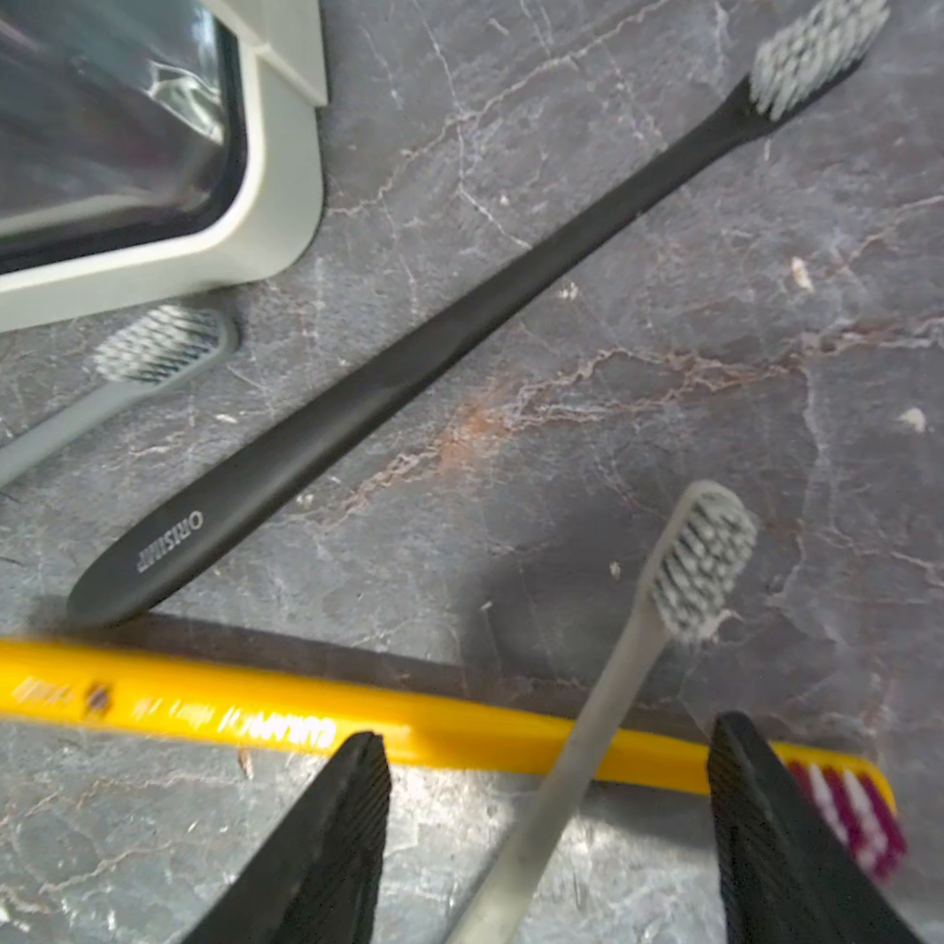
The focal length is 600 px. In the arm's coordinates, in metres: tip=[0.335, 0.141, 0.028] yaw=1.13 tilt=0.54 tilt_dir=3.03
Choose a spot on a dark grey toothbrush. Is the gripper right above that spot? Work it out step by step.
Dark grey toothbrush: pixel (815, 52)
Where the gripper would land: (558, 735)
Gap right in the image ≈ 0.045 m
Gap up in the image ≈ 0.114 m
Image right, in the arm's axes = (cos(yaw), sin(yaw)) = (cos(1.13), sin(1.13)) = (0.427, 0.904)
Image up, in the arm's axes = (-sin(yaw), cos(yaw)) = (-0.904, 0.427)
Move = gap right * image right + gap up * image up = 0.045 * (0.427, 0.904) + 0.114 * (-0.904, 0.427) = (-0.084, 0.089) m
Goal = tip + move = (0.335, 0.141) + (-0.084, 0.089) = (0.251, 0.230) m
Length of the move = sqrt((-0.084)^2 + 0.089^2) = 0.122 m
Lined up (within 0.02 m)? 0.122 >= 0.02, so no
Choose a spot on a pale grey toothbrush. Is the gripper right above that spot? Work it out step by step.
Pale grey toothbrush: pixel (177, 340)
Where the gripper would land: (558, 735)
Gap right in the image ≈ -0.071 m
Gap up in the image ≈ 0.069 m
Image right, in the arm's axes = (cos(yaw), sin(yaw)) = (cos(1.13), sin(1.13)) = (0.427, 0.904)
Image up, in the arm's axes = (-sin(yaw), cos(yaw)) = (-0.904, 0.427)
Move = gap right * image right + gap up * image up = -0.071 * (0.427, 0.904) + 0.069 * (-0.904, 0.427) = (-0.093, -0.035) m
Goal = tip + move = (0.335, 0.141) + (-0.093, -0.035) = (0.242, 0.106) m
Length of the move = sqrt((-0.093)^2 + (-0.035)^2) = 0.099 m
Lined up (within 0.02 m)? 0.099 >= 0.02, so no
